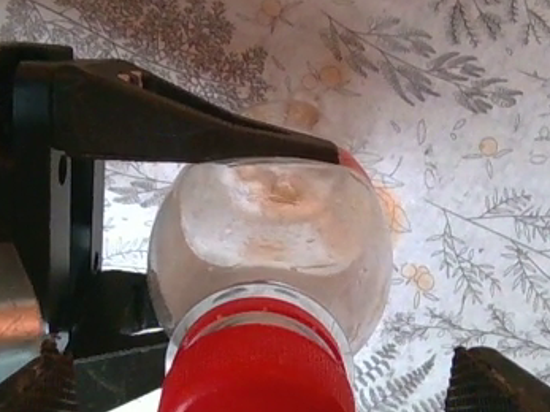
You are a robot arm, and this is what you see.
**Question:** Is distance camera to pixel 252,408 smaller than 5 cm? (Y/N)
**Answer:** N

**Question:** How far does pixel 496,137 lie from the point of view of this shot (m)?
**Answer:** 0.318 m

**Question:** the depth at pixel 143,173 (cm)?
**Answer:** 33.7 cm

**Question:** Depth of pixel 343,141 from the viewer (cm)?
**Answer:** 32.5 cm

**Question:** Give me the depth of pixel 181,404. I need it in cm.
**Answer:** 9.3 cm

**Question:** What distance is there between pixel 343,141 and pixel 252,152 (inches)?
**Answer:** 6.9 in

